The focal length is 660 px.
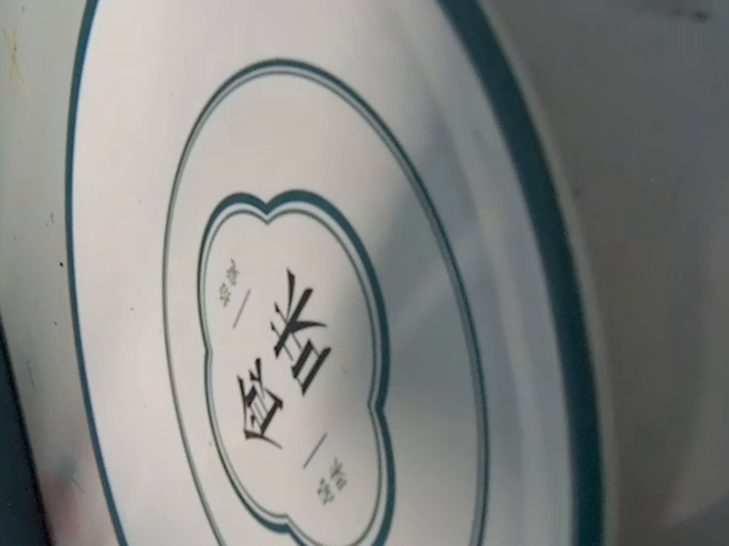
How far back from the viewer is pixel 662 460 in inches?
3.19

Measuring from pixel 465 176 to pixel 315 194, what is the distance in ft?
0.129

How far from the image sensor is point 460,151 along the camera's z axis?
8.7cm

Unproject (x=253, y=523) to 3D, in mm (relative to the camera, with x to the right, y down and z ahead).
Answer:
(-26, 57, 157)

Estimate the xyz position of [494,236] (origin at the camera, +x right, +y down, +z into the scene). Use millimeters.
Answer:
(17, -4, 84)

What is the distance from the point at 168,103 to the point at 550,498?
12.2 centimetres

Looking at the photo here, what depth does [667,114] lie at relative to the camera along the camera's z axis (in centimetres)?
7.6

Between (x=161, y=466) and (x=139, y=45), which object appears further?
(x=161, y=466)

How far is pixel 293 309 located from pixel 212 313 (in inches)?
1.49

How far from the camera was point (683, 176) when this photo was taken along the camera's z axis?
76 millimetres

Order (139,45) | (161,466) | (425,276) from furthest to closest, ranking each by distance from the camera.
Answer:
(161,466)
(139,45)
(425,276)

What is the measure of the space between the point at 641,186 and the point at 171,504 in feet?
0.536

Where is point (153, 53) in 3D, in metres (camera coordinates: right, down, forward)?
(-0.049, -0.048, 0.155)

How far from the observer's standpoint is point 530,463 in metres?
0.084

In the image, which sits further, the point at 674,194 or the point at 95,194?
the point at 95,194

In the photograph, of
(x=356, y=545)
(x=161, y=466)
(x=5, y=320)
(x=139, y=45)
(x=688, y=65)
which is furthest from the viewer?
(x=5, y=320)

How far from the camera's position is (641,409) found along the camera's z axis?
0.270 ft

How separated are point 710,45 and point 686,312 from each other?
2.8 centimetres

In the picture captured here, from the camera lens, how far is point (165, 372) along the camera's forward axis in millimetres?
189

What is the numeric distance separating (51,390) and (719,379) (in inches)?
12.56

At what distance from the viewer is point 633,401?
0.083m

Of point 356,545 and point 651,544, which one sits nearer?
point 651,544

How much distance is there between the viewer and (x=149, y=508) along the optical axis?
201 millimetres
